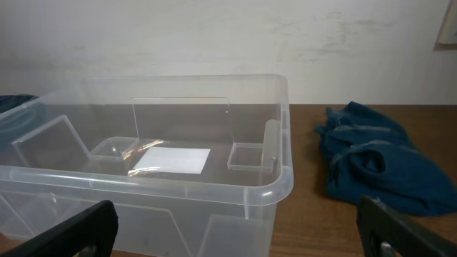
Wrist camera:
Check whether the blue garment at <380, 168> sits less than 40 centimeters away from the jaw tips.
Yep
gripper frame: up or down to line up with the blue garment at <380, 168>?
Move down.
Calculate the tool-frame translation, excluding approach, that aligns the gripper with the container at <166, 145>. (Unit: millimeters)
Shift 124 millimeters left and 155 millimeters down.
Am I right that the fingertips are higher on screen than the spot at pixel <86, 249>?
Yep.
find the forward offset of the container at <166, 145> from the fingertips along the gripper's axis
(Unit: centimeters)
33.8 centimeters more.
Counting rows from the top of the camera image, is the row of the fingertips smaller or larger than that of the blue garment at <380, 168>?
The row number is larger for the fingertips.
